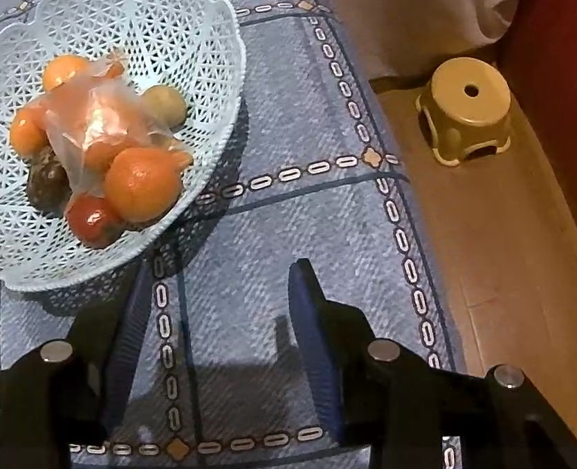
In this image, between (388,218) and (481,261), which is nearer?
(388,218)

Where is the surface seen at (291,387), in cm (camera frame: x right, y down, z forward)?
(0.3, 7.3, 19.3)

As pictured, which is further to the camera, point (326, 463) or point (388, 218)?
point (388, 218)

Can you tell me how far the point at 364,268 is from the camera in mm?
209

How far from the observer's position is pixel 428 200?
94.2 cm

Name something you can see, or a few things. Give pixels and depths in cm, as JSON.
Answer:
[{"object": "yellow stool", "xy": [467, 110], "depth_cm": 85.6}, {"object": "basket", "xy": [152, 16], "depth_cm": 24.7}]

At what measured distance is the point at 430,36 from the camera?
0.830 metres

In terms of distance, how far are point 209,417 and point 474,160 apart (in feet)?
3.069

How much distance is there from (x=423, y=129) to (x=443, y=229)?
0.251 m

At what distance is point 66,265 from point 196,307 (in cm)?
7.3

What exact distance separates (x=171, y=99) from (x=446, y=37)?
818 millimetres

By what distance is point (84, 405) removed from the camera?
67mm

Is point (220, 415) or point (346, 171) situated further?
point (346, 171)

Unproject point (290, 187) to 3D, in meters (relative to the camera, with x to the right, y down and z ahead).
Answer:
(0.001, -0.025, 0.225)

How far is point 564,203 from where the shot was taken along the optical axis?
87.7 cm

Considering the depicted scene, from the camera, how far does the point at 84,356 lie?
76 mm

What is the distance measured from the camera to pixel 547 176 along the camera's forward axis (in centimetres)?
90.4

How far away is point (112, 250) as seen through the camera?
0.672 feet
